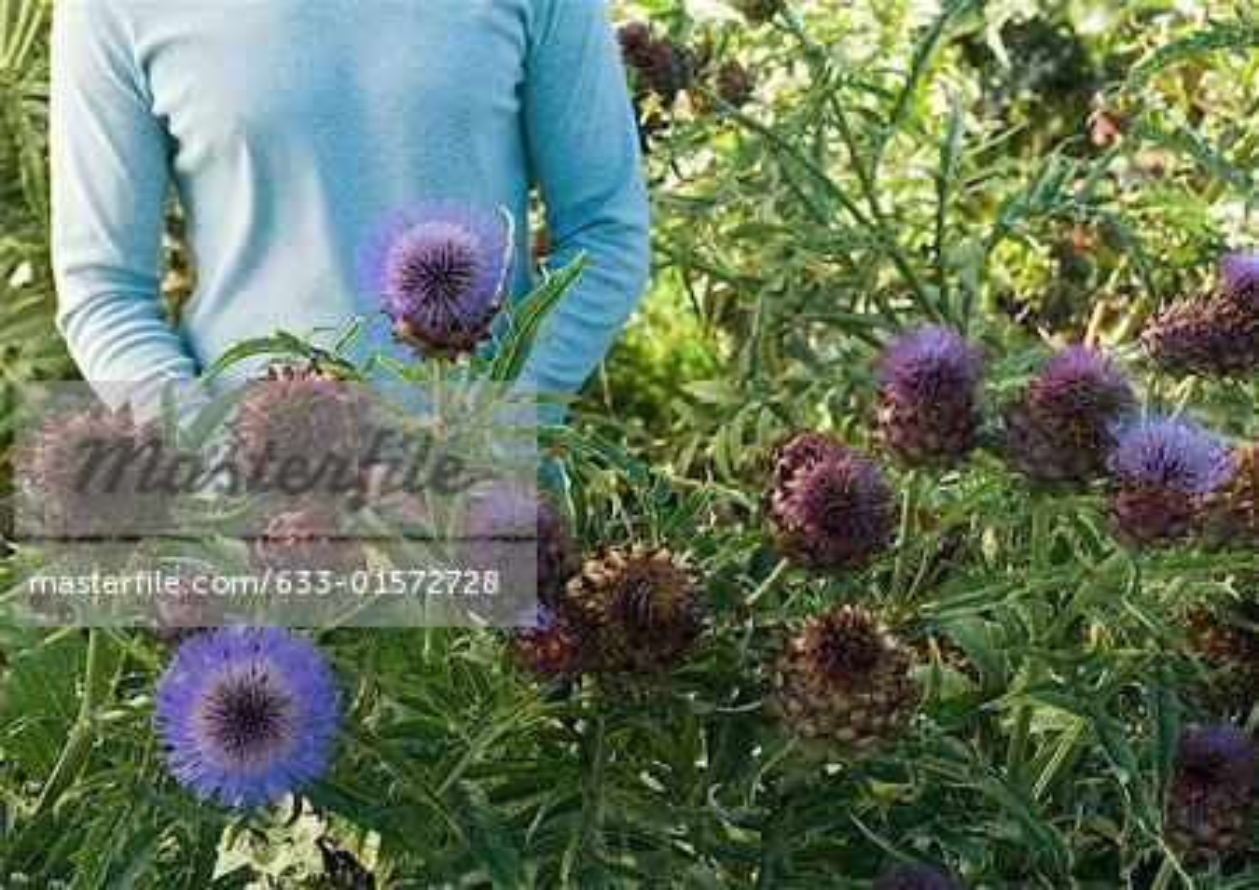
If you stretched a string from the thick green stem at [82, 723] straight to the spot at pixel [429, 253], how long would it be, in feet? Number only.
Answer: 1.3
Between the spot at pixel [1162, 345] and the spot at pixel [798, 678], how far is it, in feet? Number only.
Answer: 1.7
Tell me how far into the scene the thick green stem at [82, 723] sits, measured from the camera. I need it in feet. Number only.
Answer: 7.7
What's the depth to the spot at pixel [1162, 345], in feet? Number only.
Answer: 8.7
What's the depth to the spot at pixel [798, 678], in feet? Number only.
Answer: 7.5
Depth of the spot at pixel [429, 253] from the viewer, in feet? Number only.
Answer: 7.9
